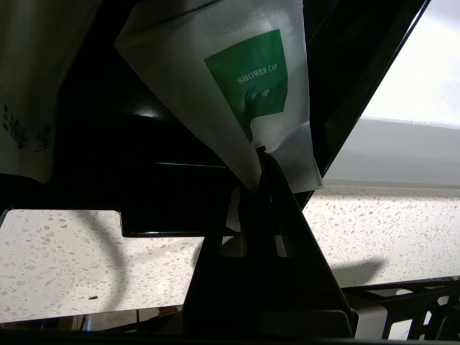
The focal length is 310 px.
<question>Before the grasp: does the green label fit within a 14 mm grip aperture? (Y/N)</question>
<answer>N.</answer>
